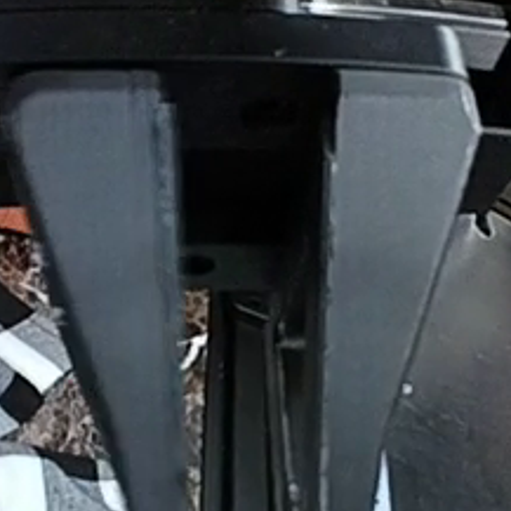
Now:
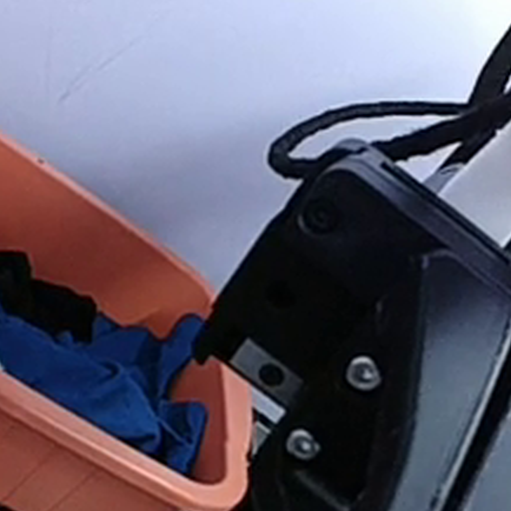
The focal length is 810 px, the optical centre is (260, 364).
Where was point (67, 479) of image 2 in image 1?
hidden
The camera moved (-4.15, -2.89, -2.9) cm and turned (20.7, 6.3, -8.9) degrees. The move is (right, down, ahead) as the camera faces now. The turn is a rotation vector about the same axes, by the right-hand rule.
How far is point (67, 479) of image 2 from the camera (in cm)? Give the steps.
Same point in image 1: hidden, so can't triangulate
Depth by eye ≈ 43.7 cm
